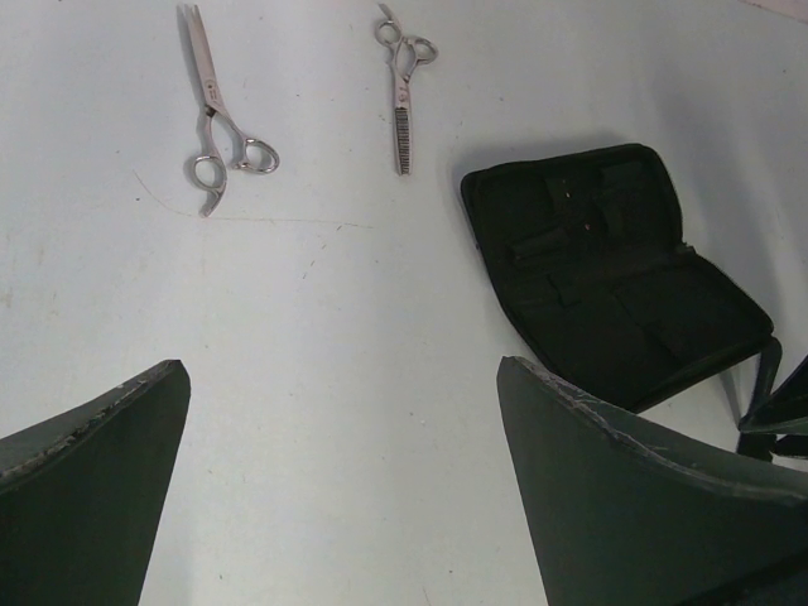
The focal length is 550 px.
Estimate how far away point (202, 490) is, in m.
0.300
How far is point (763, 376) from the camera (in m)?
0.465
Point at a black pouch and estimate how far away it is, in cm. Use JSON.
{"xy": [635, 321], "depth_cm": 42.5}
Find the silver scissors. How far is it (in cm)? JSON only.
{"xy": [215, 110], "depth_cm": 37.3}
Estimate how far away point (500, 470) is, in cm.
36.3
